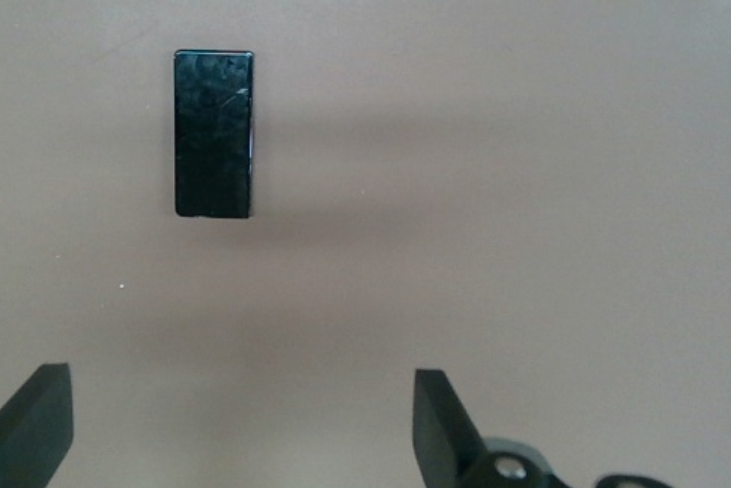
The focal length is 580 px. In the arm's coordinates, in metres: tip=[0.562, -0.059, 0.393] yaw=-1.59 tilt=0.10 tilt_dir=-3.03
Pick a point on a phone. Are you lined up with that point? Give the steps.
Phone: pixel (214, 80)
Where the gripper would land: (265, 145)
Gap right in the image ≈ -0.045 m
Gap up in the image ≈ 0.062 m
Image right, in the arm's axes = (cos(yaw), sin(yaw)) = (cos(-1.59), sin(-1.59)) = (-0.019, -1.000)
Image up, in the arm's axes = (-sin(yaw), cos(yaw)) = (1.000, -0.019)
Move = gap right × image right + gap up × image up = -0.045 × (-0.019, -1.000) + 0.062 × (1.000, -0.019) = (0.063, 0.044) m
Goal = tip + move = (0.562, -0.059) + (0.063, 0.044) = (0.625, -0.015) m
Distance to move = √(0.063² + 0.044²) = 0.077 m
Lined up (within 0.02 m)? 0.077 ≥ 0.02, so no
